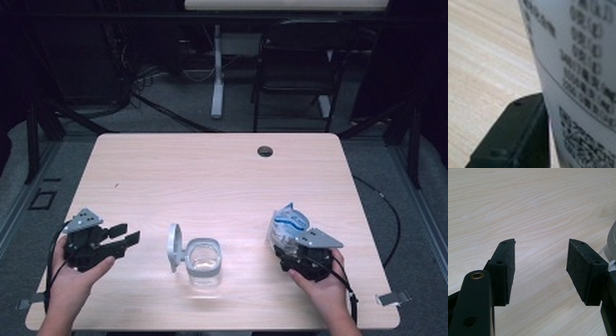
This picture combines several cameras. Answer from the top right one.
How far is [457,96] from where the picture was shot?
7.08 inches

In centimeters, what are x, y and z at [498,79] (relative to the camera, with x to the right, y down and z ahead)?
(-1.5, -0.2, 18.3)

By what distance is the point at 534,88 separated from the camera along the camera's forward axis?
17.7cm

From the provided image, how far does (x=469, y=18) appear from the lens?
21.4cm

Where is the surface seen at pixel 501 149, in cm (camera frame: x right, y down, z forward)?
(-0.5, 1.3, 7.5)

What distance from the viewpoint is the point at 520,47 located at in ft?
0.641

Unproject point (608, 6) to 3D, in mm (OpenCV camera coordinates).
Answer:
(9, -9, 44)

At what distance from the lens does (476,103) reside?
0.176m

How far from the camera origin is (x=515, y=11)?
8.43 inches

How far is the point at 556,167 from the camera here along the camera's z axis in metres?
0.151

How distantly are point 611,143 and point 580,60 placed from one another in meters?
0.015

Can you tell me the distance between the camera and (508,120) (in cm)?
8.6

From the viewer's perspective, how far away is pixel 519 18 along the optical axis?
209mm

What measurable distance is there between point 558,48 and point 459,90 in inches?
5.12

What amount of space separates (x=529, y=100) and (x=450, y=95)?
93mm
